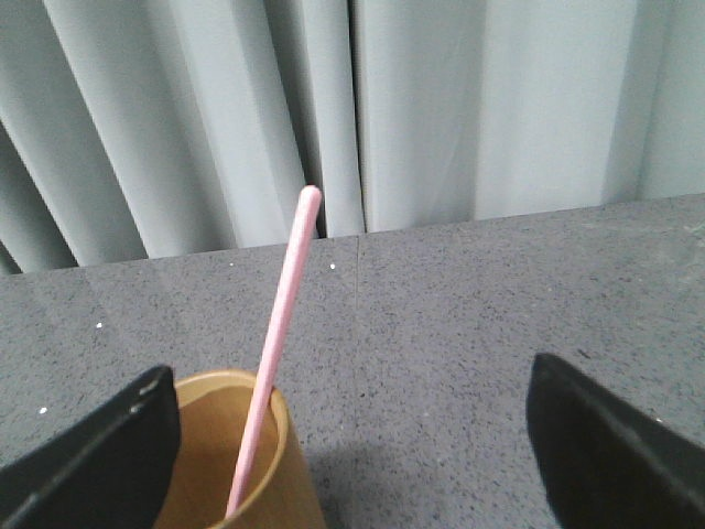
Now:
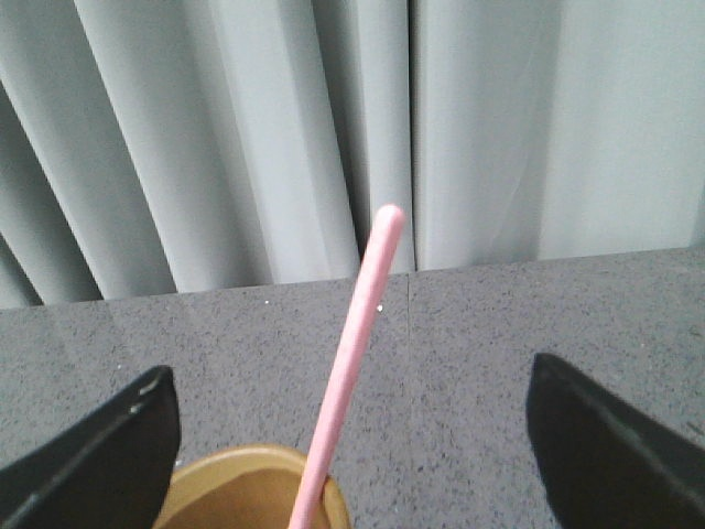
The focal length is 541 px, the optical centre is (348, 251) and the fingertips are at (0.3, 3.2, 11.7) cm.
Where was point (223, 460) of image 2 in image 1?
[192, 382]
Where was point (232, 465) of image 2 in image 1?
[201, 386]
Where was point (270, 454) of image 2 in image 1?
[231, 376]
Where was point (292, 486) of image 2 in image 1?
[249, 399]
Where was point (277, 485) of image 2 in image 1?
[237, 399]
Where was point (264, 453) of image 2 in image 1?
[226, 375]
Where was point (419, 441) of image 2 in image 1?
[362, 374]
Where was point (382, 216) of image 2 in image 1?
[304, 194]
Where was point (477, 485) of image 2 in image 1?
[407, 405]
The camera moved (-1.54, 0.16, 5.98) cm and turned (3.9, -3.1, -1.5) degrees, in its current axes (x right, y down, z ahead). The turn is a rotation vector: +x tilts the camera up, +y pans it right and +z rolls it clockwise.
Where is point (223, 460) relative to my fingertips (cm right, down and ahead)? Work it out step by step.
Same point in image 1: (192, 382)
Lens distortion: small
Without the rotation = (192, 382) rotated by (-3.9, 3.1, 1.5) degrees = (217, 416)
Parallax in y = 416 - 460 = -44 px
Pixels from centre = 416 - 251 = 165 px
Depth = (focal length · move down - pixels from centre · move ahead) / parallax = (541 · 0.16 - 165 · 5.98) / (-44) = (86.56 - 986.7) / (-44) = -900.14 / (-44) = 20.5 cm
Right of the camera = (x - centre x) · depth / focal length = (223 - 348) · 20.5 / 541 = -4.7 cm
Down from the camera = (y - centre y) · depth / focal length = (460 - 251) · 20.5 / 541 = 7.9 cm
From the fingertips = (right, down, depth) - fingertips = (-4.7, 7.9, 20.5) - (0.3, 3.2, 11.7) = (-5.0, 4.7, 8.8) cm
Between the fingers? no
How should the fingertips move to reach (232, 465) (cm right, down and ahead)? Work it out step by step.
Same point in image 1: (201, 386)
Lens distortion: small
Without the rotation = (201, 386) rotated by (-3.9, 3.1, 1.5) degrees = (226, 420)
Parallax in y = 420 - 465 = -45 px
Pixels from centre = 420 - 251 = 169 px
Depth = (focal length · move down - pixels from centre · move ahead) / parallax = (541 · 0.16 - 169 · 5.98) / (-45) = (86.56 - 1010.62) / (-45) = -924.06 / (-45) = 20.5 cm
Right of the camera = (x - centre x) · depth / focal length = (232 - 348) · 20.5 / 541 = -4.4 cm
Down from the camera = (y - centre y) · depth / focal length = (465 - 251) · 20.5 / 541 = 8.1 cm
From the fingertips = (right, down, depth) - fingertips = (-4.4, 8.1, 20.5) - (0.3, 3.2, 11.7) = (-4.7, 4.9, 8.8) cm
Between the fingers? no
